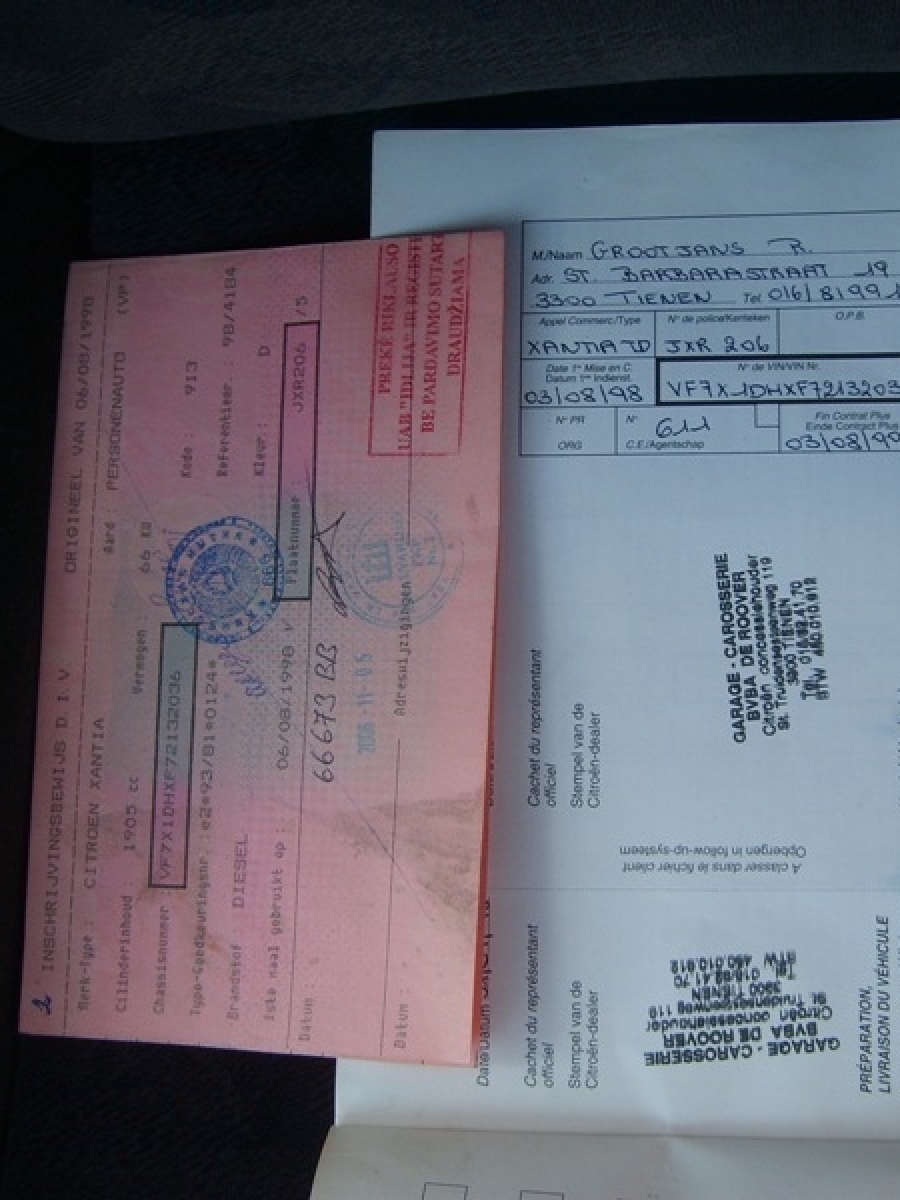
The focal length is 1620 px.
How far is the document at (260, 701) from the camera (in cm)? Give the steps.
Opposite edges: (292, 246), (244, 1052)
Real size ≈ 16.5 cm
Size in pixels = √((292 - 244)² + (1052 - 246)²) = 807 px
Depth = focal length · real size / size in pixels = 1620 · 16.5 / 807 = 33.1 cm
